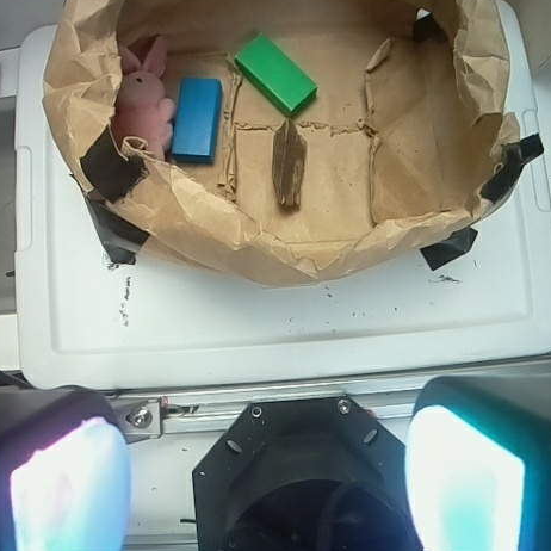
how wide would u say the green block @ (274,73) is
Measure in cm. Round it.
3cm.
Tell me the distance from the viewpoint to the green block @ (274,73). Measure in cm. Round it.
29cm.
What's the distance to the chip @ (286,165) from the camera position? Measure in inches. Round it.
11in.
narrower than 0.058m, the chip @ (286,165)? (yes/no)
Yes.
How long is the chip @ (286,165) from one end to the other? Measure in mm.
70mm.
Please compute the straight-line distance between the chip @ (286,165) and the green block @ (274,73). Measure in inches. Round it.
3in.
